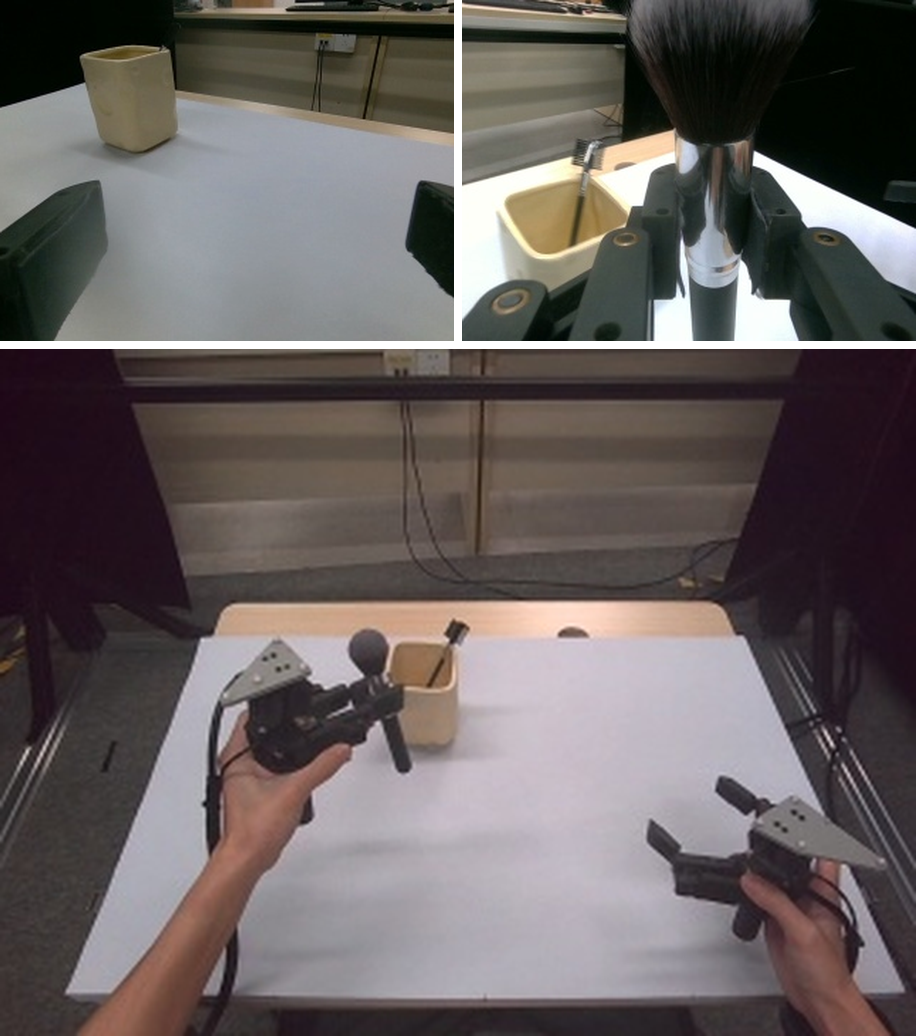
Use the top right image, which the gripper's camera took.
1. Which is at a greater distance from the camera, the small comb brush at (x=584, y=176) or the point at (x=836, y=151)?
The point at (x=836, y=151)
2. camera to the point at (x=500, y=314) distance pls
About 5.1 centimeters
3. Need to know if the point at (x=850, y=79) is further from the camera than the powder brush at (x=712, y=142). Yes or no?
Yes
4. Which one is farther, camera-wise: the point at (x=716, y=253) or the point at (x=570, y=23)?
The point at (x=570, y=23)
